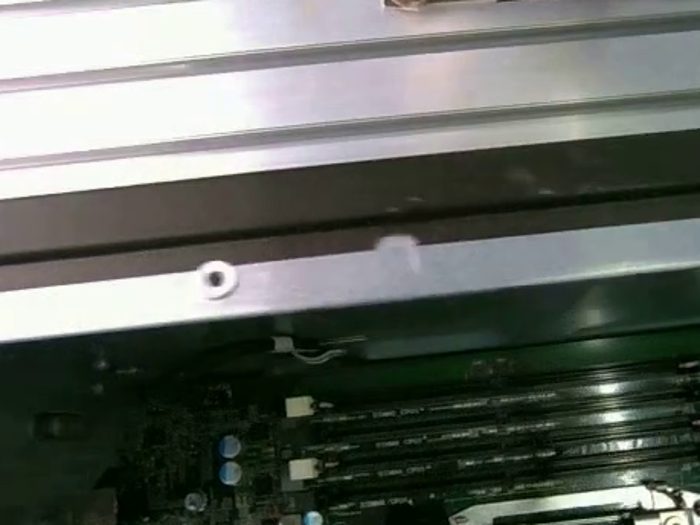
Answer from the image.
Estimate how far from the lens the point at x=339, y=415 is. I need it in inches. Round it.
About 9 in.

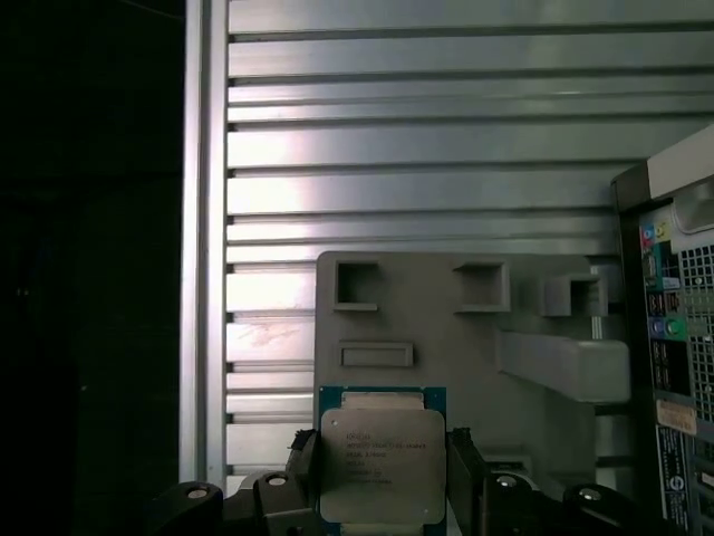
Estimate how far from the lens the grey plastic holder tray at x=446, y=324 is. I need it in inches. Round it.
About 14 in.

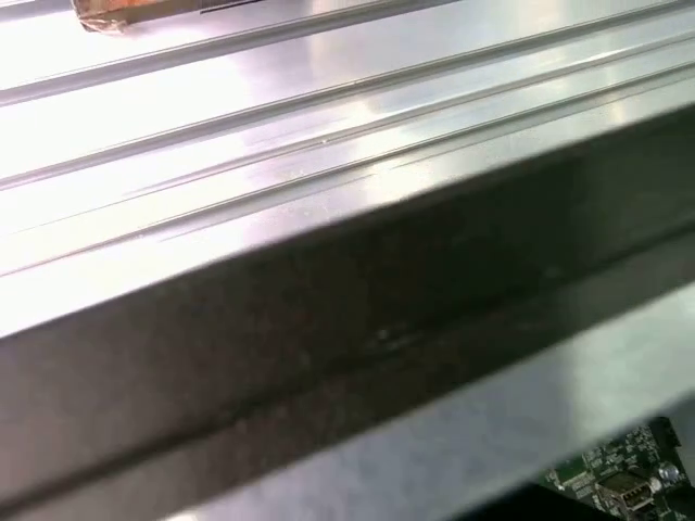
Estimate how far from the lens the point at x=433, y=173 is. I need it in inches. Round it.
About 8 in.

